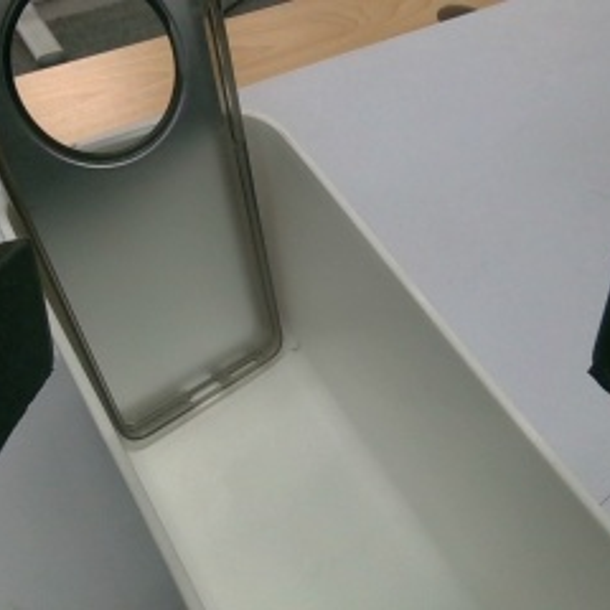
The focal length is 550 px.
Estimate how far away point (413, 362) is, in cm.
17.4
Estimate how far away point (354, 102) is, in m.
0.35
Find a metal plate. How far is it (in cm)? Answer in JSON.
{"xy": [141, 255], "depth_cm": 19.2}
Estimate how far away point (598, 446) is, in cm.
24.4
